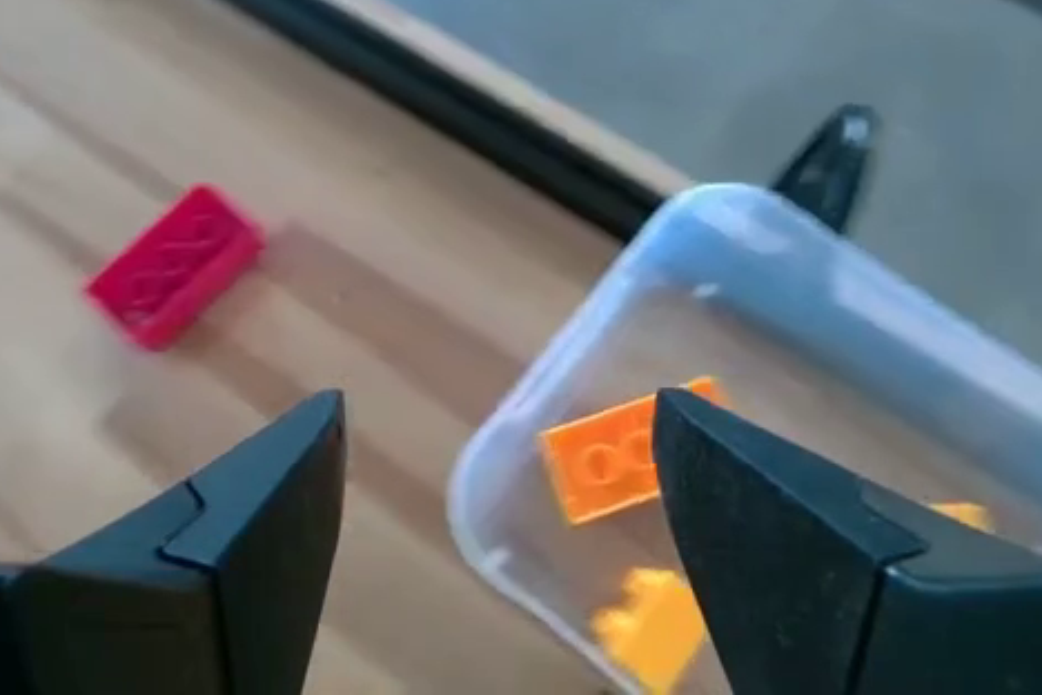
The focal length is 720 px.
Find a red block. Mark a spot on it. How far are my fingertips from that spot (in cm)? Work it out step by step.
Where the fingertips would meet: pixel (508, 420), depth ≈ 10.9 cm
Red block: pixel (154, 286), depth ≈ 28.6 cm
Forward = object depth − fingertip depth = 28.6 − 10.9 = 17.7 cm
Right of the fingertips ≈ -12.3 cm
Down from the fingertips ≈ -2.3 cm
Straight-line distance = √(forward² + right² + down²) = √(17.7² + (-12.3)² + (-2.3)²) = 21.7 cm
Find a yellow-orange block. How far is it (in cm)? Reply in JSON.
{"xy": [651, 631], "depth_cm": 22.0}
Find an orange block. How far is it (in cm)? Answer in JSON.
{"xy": [595, 448], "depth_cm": 24.7}
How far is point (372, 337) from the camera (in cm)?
29.4
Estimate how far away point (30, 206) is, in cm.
31.9
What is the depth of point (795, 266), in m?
0.234
